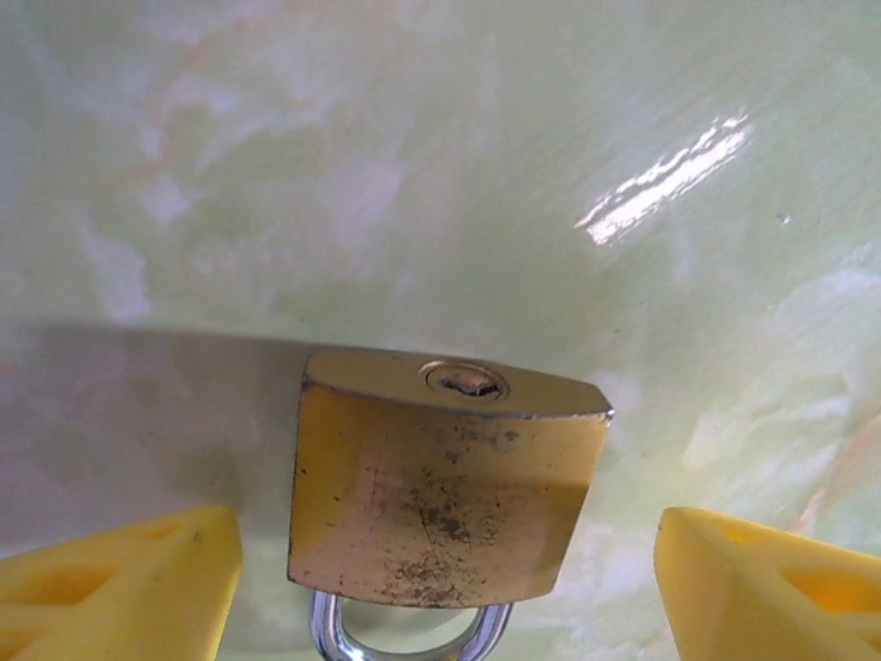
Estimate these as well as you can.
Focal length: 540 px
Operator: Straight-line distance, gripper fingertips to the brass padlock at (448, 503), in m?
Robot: 0.013 m
